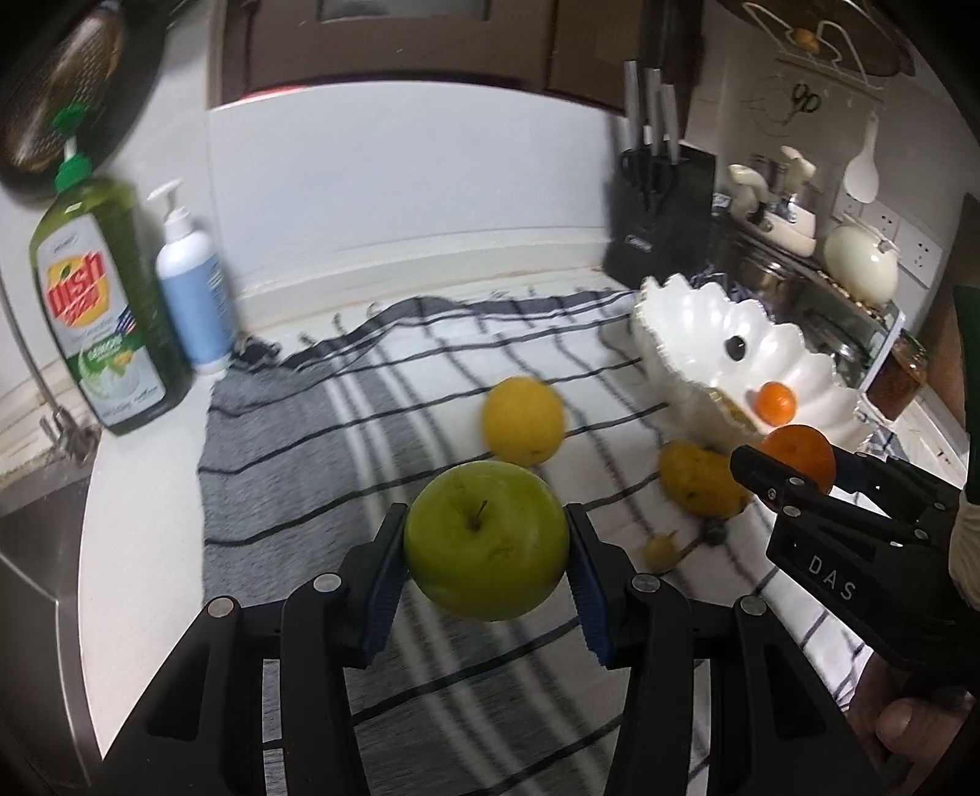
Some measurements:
In the picture, would the white scalloped bowl located at (682, 327) be moved right or left to get to the green apple? Format: JSON
Answer:
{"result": "left"}
When the white scalloped bowl located at (682, 327) is the comparison point, does the green apple sit closer to the camera or farther from it? Format: JSON
Answer:
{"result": "closer"}
In the image, to move the white scalloped bowl located at (682, 327) to the green apple, is the direction down or up? Format: JSON
Answer:
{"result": "down"}
Is the green apple too wide for the jaws at an opening of 2 cm? Format: JSON
Answer:
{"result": true}
